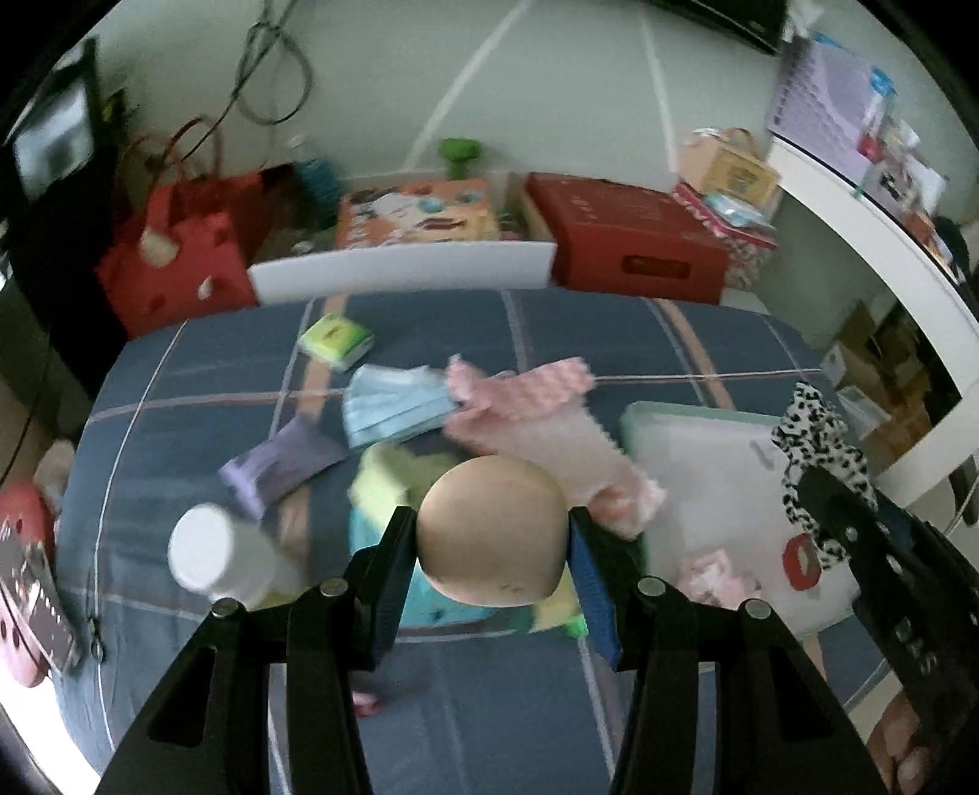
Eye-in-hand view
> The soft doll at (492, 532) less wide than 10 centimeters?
yes
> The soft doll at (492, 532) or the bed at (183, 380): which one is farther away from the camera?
The bed is further.
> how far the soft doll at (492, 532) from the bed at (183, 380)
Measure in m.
0.415 meters or so.
